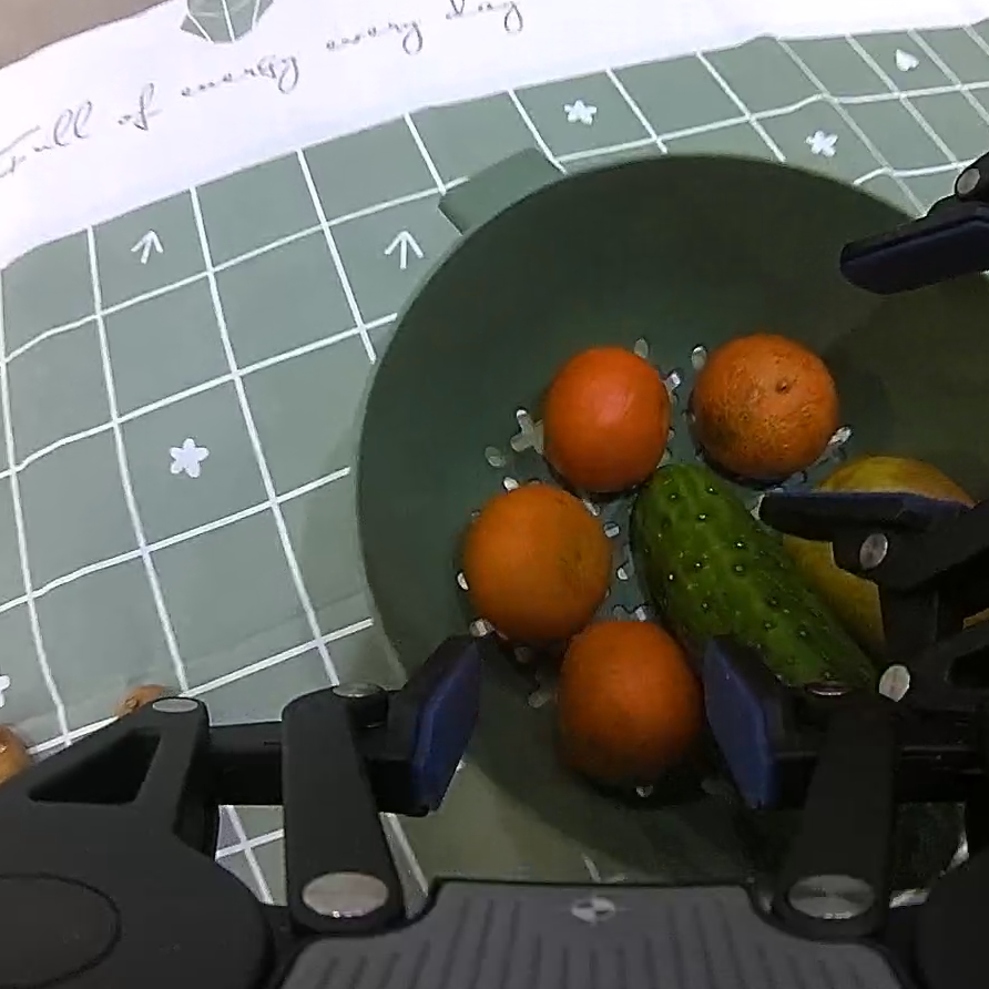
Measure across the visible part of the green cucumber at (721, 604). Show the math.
Physical size ≈ 3.6 cm
Opposite edges: (677, 636), (790, 555)
Size in the image = √((790 - 677)² + (636 - 555)²) = 139 px
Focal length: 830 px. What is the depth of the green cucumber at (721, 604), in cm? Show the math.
Distance from the camera = focal length × physical size / size in the image = 830 × 3.6 / 139 = 21.5 cm
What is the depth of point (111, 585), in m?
0.235
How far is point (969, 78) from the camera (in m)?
0.382
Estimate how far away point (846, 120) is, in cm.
35.1
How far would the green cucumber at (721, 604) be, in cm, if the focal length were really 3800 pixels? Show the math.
Distance from the camera = focal length × physical size / size in the image = 3800 × 3.6 / 139 = 98.4 cm
